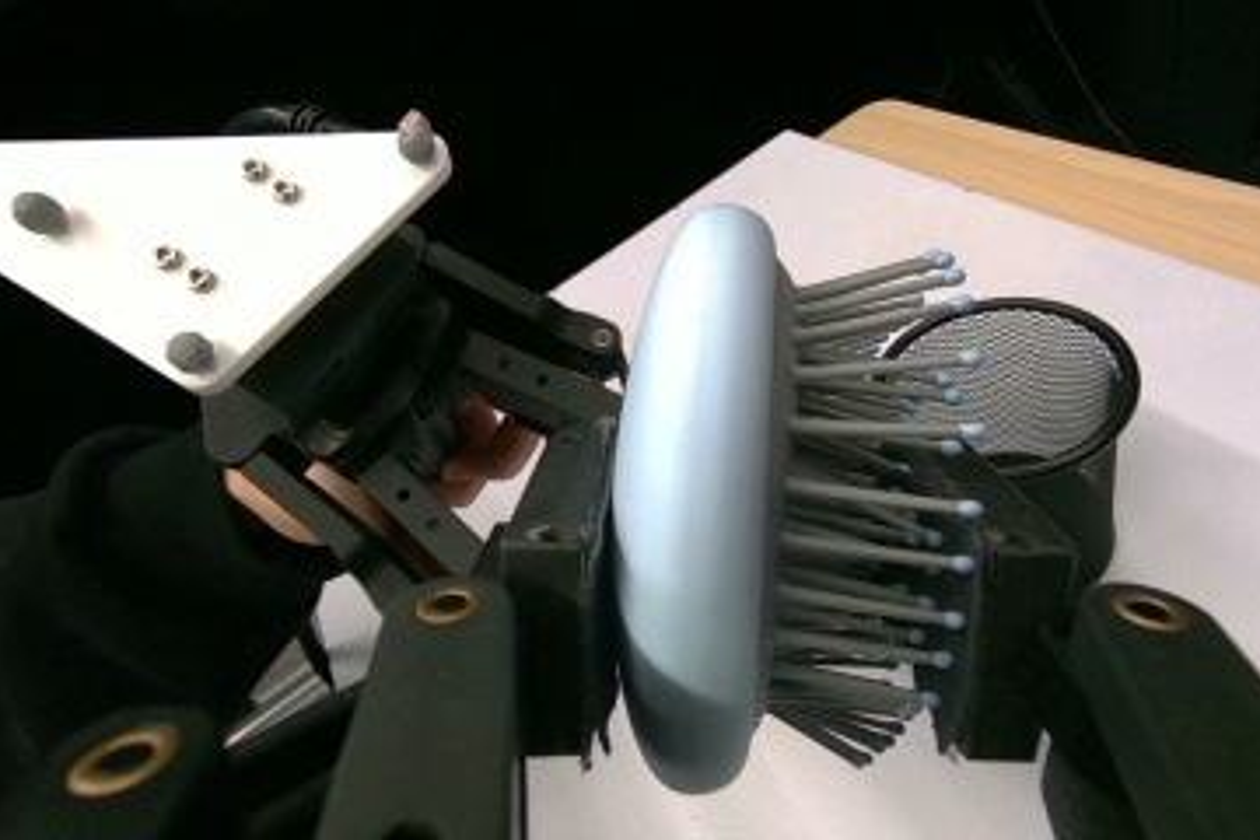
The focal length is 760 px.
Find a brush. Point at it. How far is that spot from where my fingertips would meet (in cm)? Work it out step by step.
Where the fingertips would meet: pixel (734, 478), depth ≈ 11.2 cm
Brush: pixel (792, 568), depth ≈ 8.9 cm
Forward = object depth - fingertip depth = 8.9 - 11.2 = -2.3 cm
Right of the fingertips ≈ 0.5 cm
Down from the fingertips ≈ 0.9 cm
Distance = sqrt(forward^2 + right^2 + down^2) = sqrt((-2.3)^2 + 0.5^2 + 0.9^2) = 2.5 cm
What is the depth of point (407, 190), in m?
0.15
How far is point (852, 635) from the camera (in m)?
0.09
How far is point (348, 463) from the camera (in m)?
0.18
